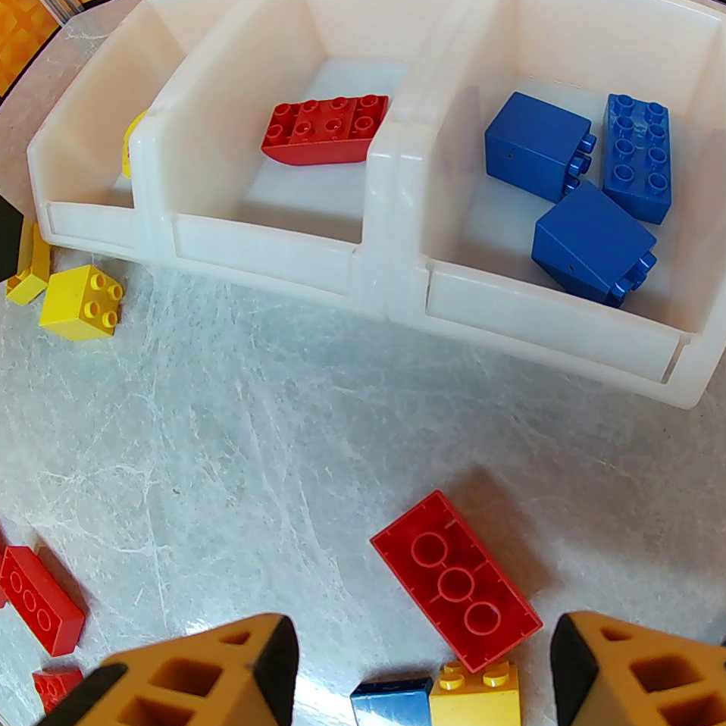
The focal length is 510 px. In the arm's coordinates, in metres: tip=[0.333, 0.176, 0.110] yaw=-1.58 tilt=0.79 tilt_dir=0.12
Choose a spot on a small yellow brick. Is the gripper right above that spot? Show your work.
Small yellow brick: at (475, 693)
Where the gripper would land: (448, 579)
Gap right in the picture ≈ 0.009 m
Gap up in the picture ≈ -0.043 m
Picture right, in the arm's axes = (cos(yaw), sin(yaw)) = (cos(-1.58), sin(-1.58)) = (-0.009, -1.000)
Picture up, in the arm's axes = (-sin(yaw), cos(yaw)) = (1.000, -0.009)
Move = gap right × picture right + gap up × picture up = 0.009 × (-0.009, -1.000) + (-0.043) × (1.000, -0.009) = (-0.043, -0.009) m
Goal = tip + move = (0.333, 0.176) + (-0.043, -0.009) = (0.290, 0.167) m
Length of the move = √((-0.043)² + (-0.009)²) = 0.044 m
Lined up (within 0.02 m)? 0.044 ≥ 0.02, so no
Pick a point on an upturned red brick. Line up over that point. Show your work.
Upturned red brick: at (457, 579)
Where the gripper would land: (448, 579)
Gap right in the picture ≈ 0.003 m
Gap up in the picture ≈ 0.000 m
Picture right, in the arm's axes = (cos(yaw), sin(yaw)) = (cos(-1.58), sin(-1.58)) = (-0.009, -1.000)
Picture up, in the arm's axes = (-sin(yaw), cos(yaw)) = (1.000, -0.009)
Move = gap right × picture right + gap up × picture up = 0.003 × (-0.009, -1.000) + 0.000 × (1.000, -0.009) = (0.000, -0.003) m
Goal = tip + move = (0.333, 0.176) + (0.000, -0.003) = (0.333, 0.173) m
Length of the move = √(0.000² + (-0.003)²) = 0.003 m
Lined up to begin with (within 0.02 m)? 0.003 < 0.02, so yes
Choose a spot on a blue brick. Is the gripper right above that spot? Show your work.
Blue brick: at (392, 702)
Where the gripper would land: (448, 579)
Gap right in the picture ≈ -0.023 m
Gap up in the picture ≈ -0.053 m
Picture right, in the arm's axes = (cos(yaw), sin(yaw)) = (cos(-1.58), sin(-1.58)) = (-0.009, -1.000)
Picture up, in the arm's axes = (-sin(yaw), cos(yaw)) = (1.000, -0.009)
Move = gap right × picture right + gap up × picture up = -0.023 × (-0.009, -1.000) + (-0.053) × (1.000, -0.009) = (-0.053, 0.023) m
Goal = tip + move = (0.333, 0.176) + (-0.053, 0.023) = (0.280, 0.199) m
Length of the move = √((-0.053)² + 0.023²) = 0.058 m
Lined up (within 0.02 m)? 0.058 ≥ 0.02, so no
